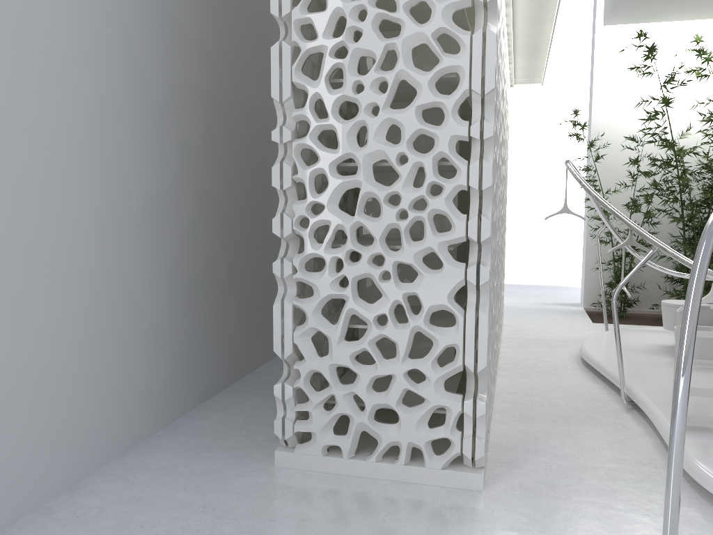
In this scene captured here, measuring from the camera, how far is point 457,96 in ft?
10.8

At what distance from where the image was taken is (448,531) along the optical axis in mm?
3050

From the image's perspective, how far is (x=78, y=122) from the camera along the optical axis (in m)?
3.47

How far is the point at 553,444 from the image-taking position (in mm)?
4157

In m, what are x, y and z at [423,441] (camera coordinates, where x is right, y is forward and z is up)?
(0.38, 3.53, -0.99)

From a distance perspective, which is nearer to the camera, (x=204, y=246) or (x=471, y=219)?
(x=471, y=219)

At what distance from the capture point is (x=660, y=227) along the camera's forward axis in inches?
364

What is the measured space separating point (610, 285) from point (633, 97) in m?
2.80

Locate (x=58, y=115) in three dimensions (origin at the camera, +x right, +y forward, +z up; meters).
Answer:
(-1.60, 3.32, 0.82)

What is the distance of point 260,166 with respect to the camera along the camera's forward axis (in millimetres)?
5945

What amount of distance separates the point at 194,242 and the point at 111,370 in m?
1.29

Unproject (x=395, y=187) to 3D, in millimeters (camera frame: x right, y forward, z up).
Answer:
(218, 3429, 447)

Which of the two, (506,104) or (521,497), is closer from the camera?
(521,497)

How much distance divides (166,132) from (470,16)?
8.45ft

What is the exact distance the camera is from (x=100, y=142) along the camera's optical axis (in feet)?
12.0

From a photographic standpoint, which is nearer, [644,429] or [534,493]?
[534,493]

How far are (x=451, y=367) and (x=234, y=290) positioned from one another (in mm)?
2605

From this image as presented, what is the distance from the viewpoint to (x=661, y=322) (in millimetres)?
8695

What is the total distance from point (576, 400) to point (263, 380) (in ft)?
8.88

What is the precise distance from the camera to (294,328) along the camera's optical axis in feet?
12.2

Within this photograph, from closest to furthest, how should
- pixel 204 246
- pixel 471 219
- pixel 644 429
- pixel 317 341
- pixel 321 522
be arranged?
pixel 321 522
pixel 471 219
pixel 317 341
pixel 644 429
pixel 204 246

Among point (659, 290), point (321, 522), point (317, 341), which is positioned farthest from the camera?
point (659, 290)

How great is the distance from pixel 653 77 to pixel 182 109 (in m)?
7.42
